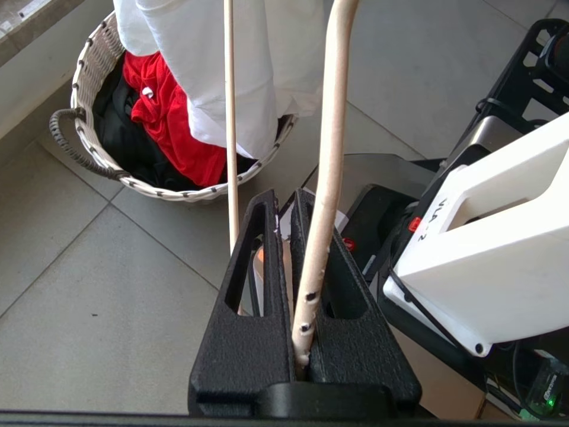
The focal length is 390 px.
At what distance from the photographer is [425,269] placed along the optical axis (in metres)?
0.394

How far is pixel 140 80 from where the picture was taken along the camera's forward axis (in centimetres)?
61.1

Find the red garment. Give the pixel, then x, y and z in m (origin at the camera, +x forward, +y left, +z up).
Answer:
(166, 112), at (0.590, 0.186, 0.157)

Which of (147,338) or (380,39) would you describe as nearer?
(147,338)

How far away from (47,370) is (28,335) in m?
0.086

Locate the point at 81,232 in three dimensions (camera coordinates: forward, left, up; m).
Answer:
(0.834, 0.462, -0.044)

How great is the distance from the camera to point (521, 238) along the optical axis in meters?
0.286

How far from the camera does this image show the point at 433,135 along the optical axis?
108.0cm

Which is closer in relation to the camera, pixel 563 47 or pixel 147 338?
pixel 563 47

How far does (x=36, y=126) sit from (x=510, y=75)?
93.7cm

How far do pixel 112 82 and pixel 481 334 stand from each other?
0.667 metres

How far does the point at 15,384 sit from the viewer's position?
0.727m

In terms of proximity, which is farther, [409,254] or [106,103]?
[106,103]

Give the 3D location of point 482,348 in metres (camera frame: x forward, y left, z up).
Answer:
(0.441, -0.217, -0.149)

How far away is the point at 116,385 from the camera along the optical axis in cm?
76.5

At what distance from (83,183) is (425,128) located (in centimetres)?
89.6

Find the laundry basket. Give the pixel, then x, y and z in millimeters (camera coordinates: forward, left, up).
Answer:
(98, 56), at (620, 313, 264)

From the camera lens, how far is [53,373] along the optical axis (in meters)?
0.746

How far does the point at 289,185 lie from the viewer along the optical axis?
0.990m
